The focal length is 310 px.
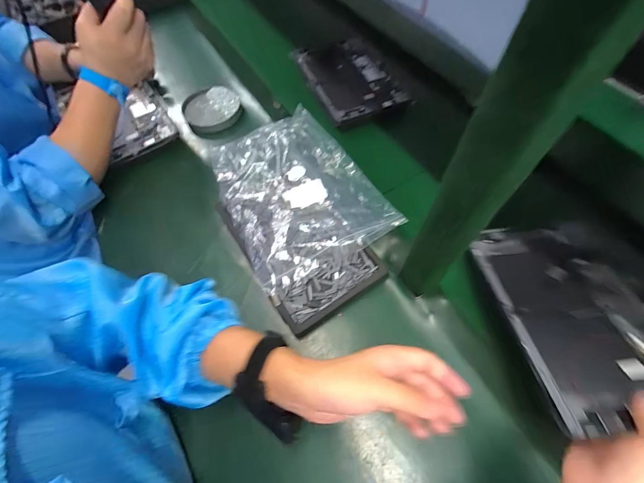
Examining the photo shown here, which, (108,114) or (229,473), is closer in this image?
(229,473)

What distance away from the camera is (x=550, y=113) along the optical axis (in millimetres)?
160

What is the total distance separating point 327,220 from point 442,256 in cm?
18.3

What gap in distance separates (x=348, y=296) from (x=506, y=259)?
217mm

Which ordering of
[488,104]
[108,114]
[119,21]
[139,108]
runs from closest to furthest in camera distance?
[488,104], [119,21], [108,114], [139,108]

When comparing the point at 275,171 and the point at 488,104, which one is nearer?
the point at 488,104

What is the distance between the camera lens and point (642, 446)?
22.7 centimetres

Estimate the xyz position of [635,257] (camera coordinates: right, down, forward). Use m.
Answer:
(0.413, 0.021, 0.385)

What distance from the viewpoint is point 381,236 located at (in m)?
0.45

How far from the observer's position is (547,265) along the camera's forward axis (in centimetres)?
38.0

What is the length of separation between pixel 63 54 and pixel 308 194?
58.7 centimetres

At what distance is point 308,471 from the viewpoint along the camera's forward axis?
1.125 ft

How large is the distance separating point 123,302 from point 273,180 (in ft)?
0.93

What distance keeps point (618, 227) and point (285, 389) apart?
19.37 inches

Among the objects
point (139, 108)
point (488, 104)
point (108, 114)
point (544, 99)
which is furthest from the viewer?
point (139, 108)

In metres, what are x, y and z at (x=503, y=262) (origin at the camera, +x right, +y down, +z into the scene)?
(0.241, 0.028, 0.396)

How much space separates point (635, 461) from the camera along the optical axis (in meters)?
0.22

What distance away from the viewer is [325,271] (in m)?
0.43

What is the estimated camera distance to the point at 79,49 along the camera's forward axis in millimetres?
625

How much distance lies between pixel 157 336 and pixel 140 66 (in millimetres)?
430

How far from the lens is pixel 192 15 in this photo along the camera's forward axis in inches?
30.37

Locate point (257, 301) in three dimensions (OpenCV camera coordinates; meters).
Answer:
(-0.091, 0.085, 0.440)

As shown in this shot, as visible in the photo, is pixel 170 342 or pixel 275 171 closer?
pixel 170 342
